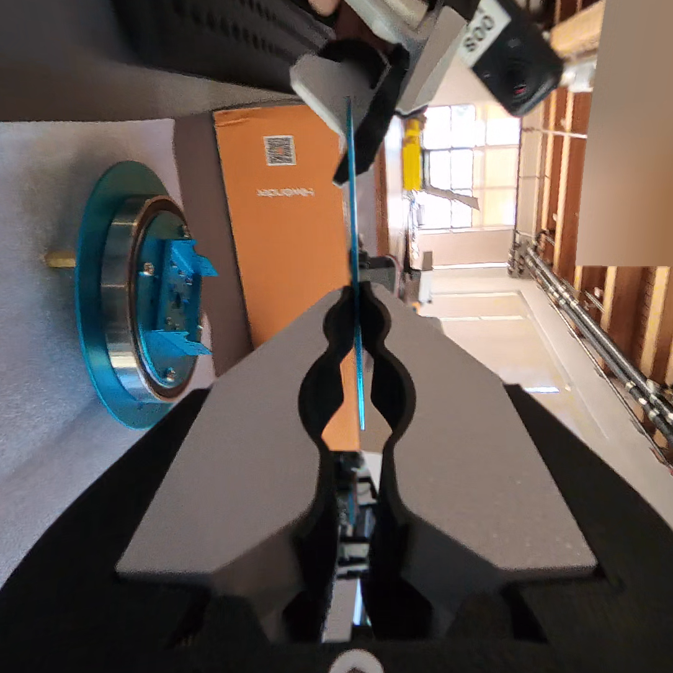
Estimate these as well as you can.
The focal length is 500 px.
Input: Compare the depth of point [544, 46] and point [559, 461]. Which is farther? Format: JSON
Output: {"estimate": "point [544, 46]"}
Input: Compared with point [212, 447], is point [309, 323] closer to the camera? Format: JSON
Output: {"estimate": false}
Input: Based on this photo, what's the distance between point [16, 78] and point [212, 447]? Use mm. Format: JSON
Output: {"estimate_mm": 168}
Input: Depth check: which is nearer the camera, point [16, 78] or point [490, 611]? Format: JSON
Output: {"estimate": "point [490, 611]"}
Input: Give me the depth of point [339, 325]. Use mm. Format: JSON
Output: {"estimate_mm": 119}
